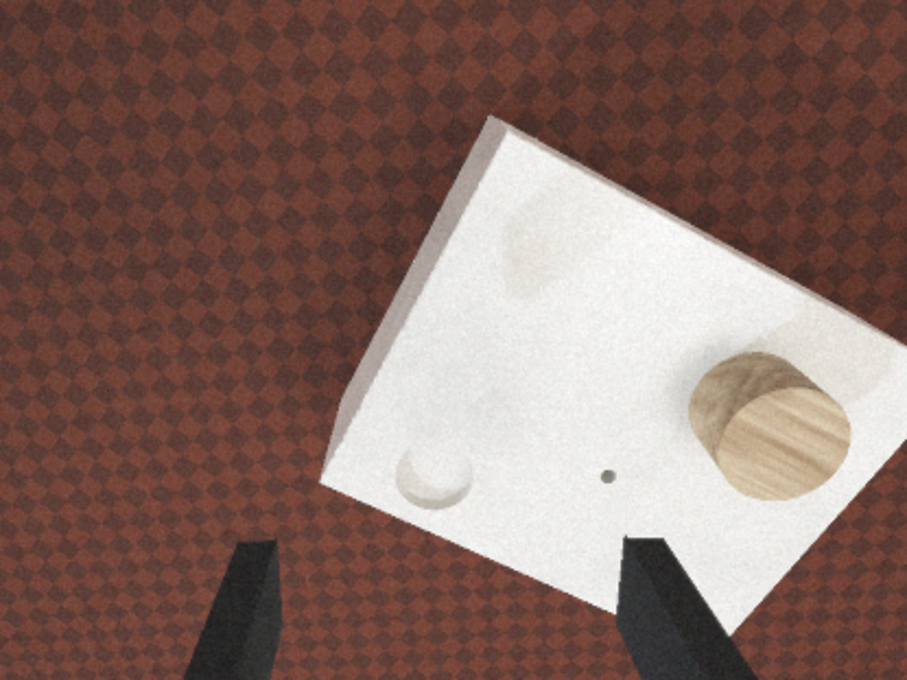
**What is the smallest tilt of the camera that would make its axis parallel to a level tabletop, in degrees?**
70 deg

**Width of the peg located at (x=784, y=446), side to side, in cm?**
3.2 cm

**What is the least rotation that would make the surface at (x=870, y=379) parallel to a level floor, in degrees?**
0 deg

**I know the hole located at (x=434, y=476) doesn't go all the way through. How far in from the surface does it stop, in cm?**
0.6 cm

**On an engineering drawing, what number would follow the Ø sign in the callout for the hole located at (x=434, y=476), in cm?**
2.3 cm

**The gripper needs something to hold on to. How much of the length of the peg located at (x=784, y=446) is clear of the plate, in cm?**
2.3 cm

